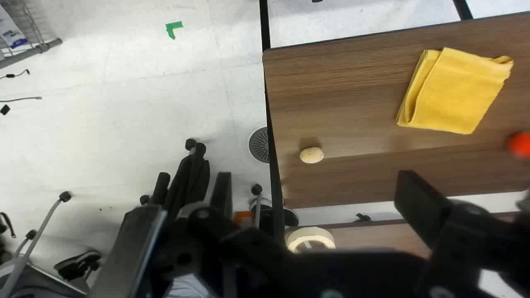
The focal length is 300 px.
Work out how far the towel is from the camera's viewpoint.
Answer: 25.6 inches
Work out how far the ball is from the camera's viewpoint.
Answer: 29.7 inches
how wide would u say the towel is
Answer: 7.4 inches
